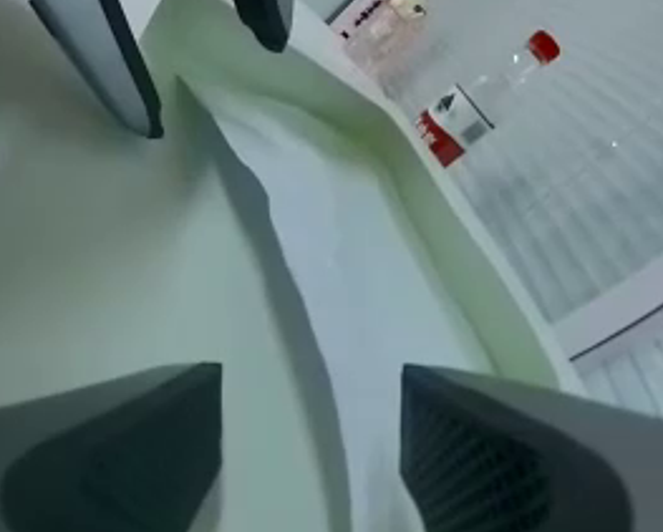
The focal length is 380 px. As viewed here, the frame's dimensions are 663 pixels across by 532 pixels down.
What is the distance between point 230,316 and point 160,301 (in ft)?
0.097

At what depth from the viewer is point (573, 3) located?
44.6 cm

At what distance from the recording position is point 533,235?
14.74 inches

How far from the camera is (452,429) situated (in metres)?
0.080

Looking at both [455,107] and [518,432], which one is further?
[455,107]

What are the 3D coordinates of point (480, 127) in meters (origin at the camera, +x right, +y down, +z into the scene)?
(0.146, -0.129, 0.342)

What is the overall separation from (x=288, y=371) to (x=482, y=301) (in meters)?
0.156

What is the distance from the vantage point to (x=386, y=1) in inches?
23.41

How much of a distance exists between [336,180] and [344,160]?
33mm

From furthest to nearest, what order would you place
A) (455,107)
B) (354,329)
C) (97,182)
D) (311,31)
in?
(311,31), (455,107), (354,329), (97,182)

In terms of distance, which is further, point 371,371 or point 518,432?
point 371,371

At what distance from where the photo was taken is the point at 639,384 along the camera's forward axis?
0.248 meters

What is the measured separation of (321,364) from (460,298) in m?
0.140

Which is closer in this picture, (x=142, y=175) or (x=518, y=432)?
(x=518, y=432)

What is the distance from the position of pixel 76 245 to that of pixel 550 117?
0.500 metres

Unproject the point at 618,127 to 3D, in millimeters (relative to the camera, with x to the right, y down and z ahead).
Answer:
(306, -132, 336)

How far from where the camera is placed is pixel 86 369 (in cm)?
10.5

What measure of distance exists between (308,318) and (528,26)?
0.616 meters

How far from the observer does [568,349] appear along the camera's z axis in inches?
10.72

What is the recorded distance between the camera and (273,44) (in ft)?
0.560

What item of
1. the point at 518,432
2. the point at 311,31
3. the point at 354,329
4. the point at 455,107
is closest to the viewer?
the point at 518,432

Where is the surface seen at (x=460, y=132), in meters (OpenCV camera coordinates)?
(0.126, -0.125, 0.347)

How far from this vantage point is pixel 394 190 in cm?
31.0
